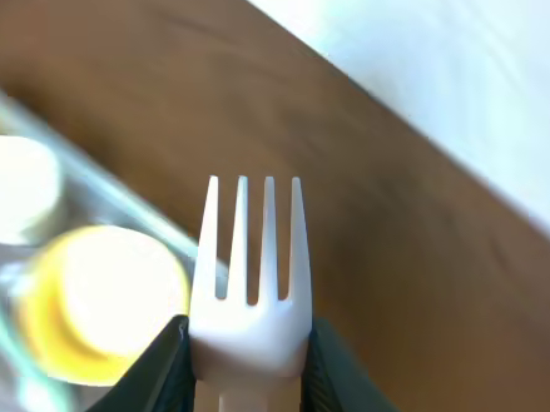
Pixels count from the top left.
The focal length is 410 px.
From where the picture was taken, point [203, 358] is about 8 centimeters away.
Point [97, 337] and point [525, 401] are 47 centimeters apart.
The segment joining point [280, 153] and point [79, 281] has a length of 25 centimeters.
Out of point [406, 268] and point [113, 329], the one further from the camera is point [406, 268].
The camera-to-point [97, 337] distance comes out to 30 centimeters.
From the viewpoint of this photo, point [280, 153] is 47 centimeters away.
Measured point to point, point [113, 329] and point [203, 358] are 26 centimeters apart.
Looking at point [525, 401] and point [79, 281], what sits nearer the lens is point [79, 281].
